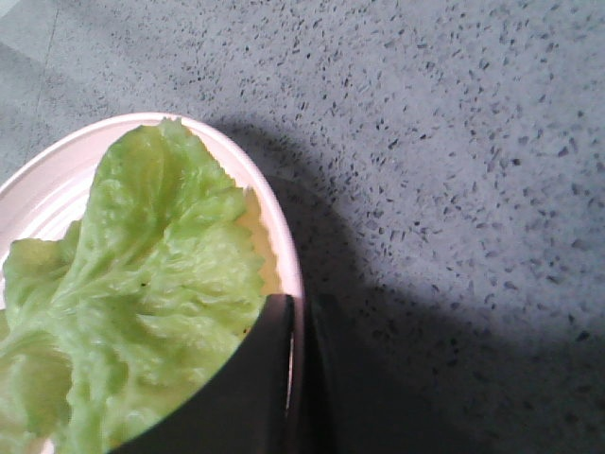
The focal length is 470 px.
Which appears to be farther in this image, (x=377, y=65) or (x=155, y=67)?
(x=155, y=67)

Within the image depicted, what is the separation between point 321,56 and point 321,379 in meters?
0.131

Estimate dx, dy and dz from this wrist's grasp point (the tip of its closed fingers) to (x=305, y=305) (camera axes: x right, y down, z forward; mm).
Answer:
(1, -8, -6)

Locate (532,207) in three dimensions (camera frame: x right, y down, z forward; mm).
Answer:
(58, -2, 119)

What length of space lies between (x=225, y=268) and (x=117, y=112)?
0.533ft

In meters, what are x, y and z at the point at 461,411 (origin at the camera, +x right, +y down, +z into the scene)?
(0.038, 0.048, 0.114)

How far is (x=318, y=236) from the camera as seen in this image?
15.2 centimetres

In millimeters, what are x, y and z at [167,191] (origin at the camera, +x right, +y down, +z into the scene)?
(-46, -8, 161)

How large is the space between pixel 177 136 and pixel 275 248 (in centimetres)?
6.1

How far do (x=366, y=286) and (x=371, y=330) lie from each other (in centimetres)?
1.3

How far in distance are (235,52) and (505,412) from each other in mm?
176

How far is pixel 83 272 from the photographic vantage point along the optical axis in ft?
0.520

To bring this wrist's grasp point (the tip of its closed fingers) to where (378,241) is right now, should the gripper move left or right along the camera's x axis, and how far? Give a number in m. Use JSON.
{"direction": "right", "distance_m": 0.022}

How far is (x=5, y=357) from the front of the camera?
0.154 meters

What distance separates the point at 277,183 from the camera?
6.73 inches

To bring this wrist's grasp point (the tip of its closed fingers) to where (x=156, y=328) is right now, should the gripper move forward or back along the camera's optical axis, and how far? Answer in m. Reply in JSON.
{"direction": "forward", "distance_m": 0.020}

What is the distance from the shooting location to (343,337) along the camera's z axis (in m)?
0.094

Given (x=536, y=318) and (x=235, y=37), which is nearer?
(x=536, y=318)

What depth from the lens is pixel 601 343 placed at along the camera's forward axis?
0.337 feet

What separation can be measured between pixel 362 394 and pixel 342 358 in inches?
0.47

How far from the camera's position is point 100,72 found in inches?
11.45

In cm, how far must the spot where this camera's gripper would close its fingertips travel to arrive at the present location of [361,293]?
2.4

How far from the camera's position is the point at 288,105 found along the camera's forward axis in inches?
7.12

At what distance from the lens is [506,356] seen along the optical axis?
0.112 meters

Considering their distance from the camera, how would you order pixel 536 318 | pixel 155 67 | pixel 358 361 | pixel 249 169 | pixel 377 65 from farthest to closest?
1. pixel 155 67
2. pixel 377 65
3. pixel 249 169
4. pixel 536 318
5. pixel 358 361

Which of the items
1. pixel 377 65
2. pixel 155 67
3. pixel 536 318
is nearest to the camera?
pixel 536 318
